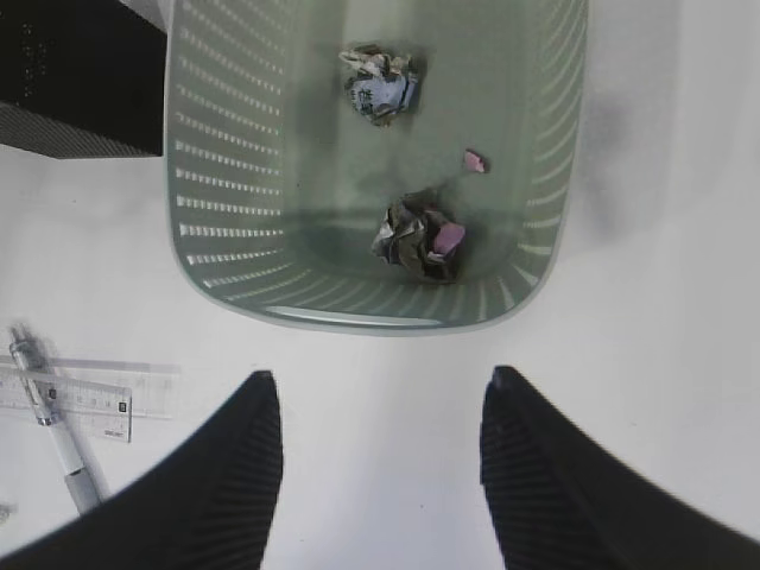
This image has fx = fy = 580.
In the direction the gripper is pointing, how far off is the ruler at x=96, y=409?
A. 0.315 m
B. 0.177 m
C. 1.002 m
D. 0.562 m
B
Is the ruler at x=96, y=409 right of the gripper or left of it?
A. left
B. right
A
